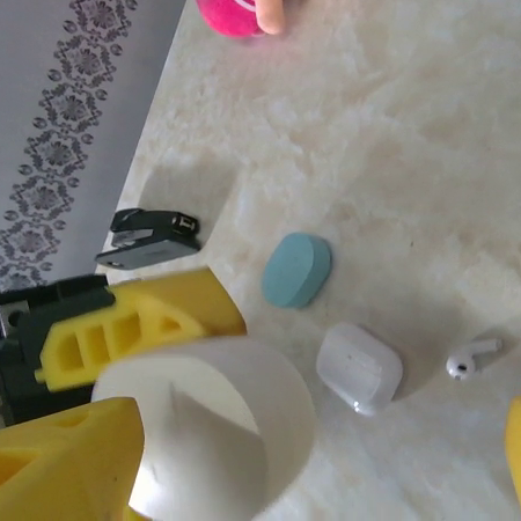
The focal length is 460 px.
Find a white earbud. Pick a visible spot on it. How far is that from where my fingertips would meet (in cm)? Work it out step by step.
Where the fingertips would meet: pixel (324, 420), depth ≈ 9.3 cm
White earbud: pixel (461, 364), depth ≈ 24.5 cm
Ahead = object depth − fingertip depth = 24.5 − 9.3 = 15.2 cm
Right of the fingertips ≈ 7.5 cm
Down from the fingertips ≈ 2.7 cm
Straight-line distance = √(ahead² + right² + down²) = √(15.2² + 7.5² + 2.7²) = 17.2 cm
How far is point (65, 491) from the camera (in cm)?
6.7
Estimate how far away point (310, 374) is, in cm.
33.2
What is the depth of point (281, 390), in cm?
10.0
